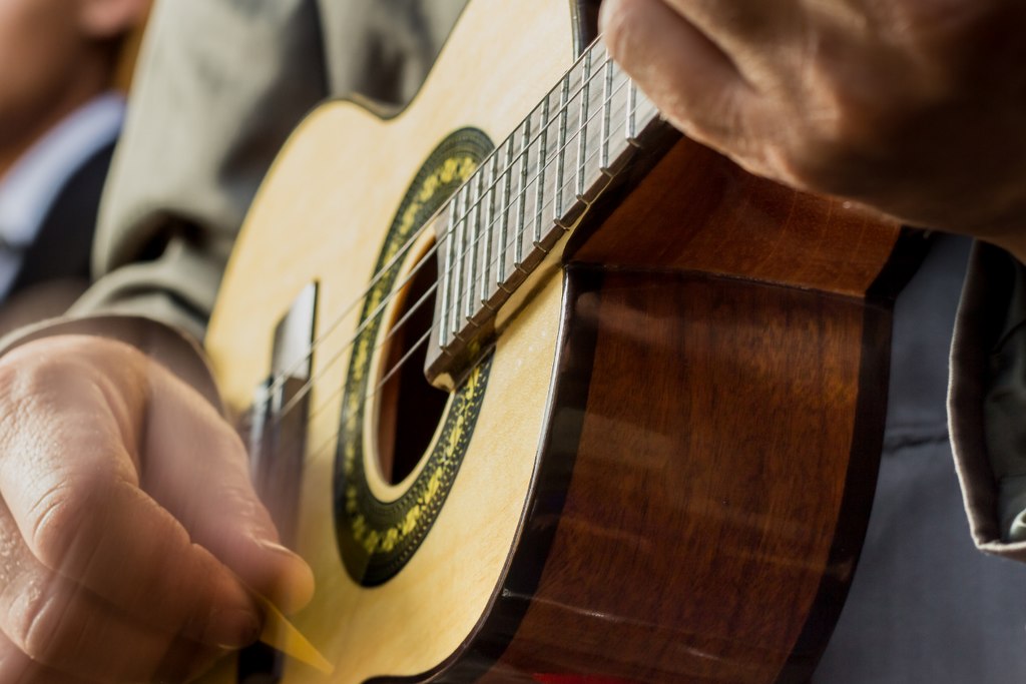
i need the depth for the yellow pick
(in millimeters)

479 mm.

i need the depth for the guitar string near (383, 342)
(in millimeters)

482 mm.

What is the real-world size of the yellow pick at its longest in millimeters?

29 mm.

